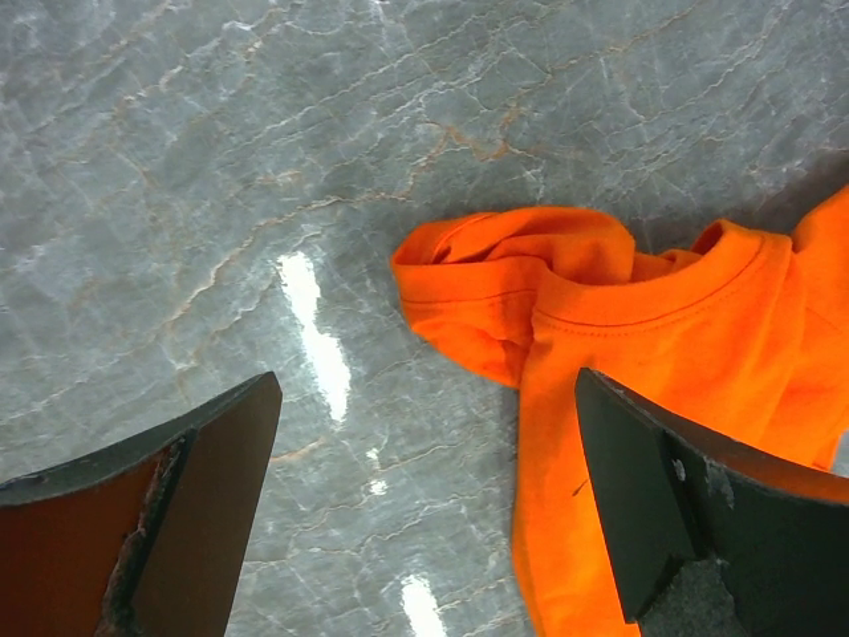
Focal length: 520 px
From the fingertips, the distance to the orange t-shirt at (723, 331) comes to 127mm.
